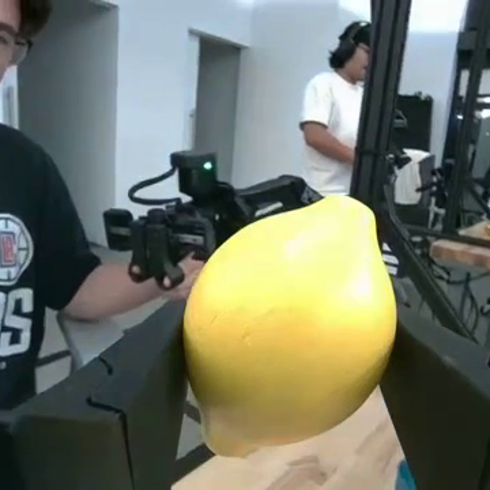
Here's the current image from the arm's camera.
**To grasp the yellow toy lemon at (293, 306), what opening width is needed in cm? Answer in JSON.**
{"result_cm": 4.3}

